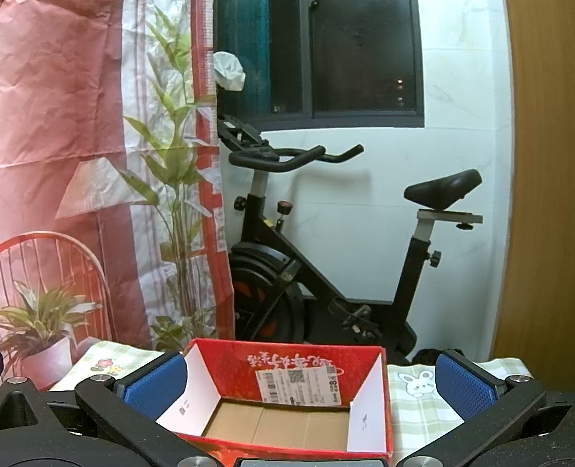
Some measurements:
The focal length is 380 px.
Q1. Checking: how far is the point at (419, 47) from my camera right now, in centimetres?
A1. 129.0 centimetres

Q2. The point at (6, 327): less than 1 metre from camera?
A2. yes

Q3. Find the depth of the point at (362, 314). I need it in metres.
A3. 1.072 metres

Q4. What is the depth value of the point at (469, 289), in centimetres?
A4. 135.3 centimetres

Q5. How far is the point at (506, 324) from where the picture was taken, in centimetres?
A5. 76.2 centimetres

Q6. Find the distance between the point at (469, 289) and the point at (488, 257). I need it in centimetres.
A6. 14.8 centimetres

